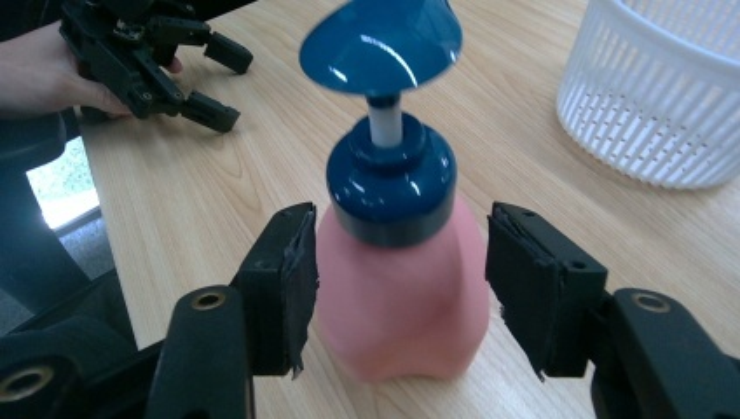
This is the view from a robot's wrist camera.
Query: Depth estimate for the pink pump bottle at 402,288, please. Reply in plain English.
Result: From where the picture was taken, the pink pump bottle at 402,288 is about 130 mm away.
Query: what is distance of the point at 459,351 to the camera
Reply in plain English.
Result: Relative to the camera, the point at 459,351 sits at a depth of 155 mm.
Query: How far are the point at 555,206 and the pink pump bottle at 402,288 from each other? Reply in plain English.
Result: A straight line from the point at 555,206 to the pink pump bottle at 402,288 would be 159 mm long.
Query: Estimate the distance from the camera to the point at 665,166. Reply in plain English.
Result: From where the picture was taken, the point at 665,166 is about 222 mm away.
